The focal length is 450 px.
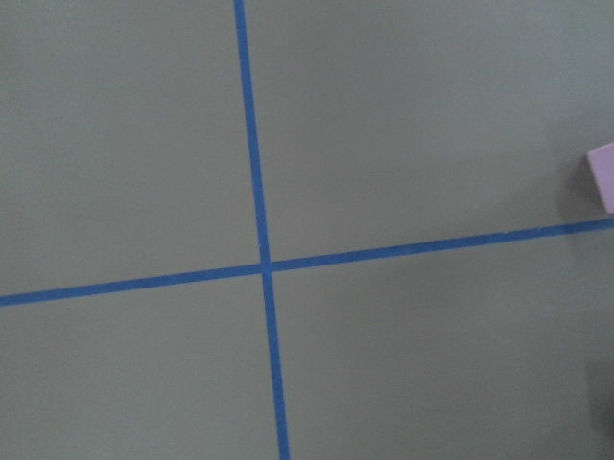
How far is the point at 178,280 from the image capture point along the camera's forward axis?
1.424ft

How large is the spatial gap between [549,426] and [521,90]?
1.081ft

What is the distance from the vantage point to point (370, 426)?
0.43m

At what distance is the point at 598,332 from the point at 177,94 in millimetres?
473

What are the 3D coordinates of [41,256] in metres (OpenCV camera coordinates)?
(-0.260, 0.024, 0.436)

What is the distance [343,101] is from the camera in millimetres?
442

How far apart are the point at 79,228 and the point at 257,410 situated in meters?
0.25

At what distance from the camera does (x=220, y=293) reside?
0.43 meters

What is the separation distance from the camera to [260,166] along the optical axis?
43.9 centimetres

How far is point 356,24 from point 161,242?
0.29 m

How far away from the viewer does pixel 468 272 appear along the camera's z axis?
17.08 inches

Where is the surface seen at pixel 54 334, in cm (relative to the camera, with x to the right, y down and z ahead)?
(-24.6, 10.0, 43.2)

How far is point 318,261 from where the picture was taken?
1.426 feet

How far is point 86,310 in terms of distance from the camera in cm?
43.3

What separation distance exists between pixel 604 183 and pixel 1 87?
0.60m

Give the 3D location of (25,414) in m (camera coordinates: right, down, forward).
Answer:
(-0.273, 0.177, 0.429)

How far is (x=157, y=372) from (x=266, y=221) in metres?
0.18

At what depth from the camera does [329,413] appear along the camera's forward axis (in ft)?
1.40
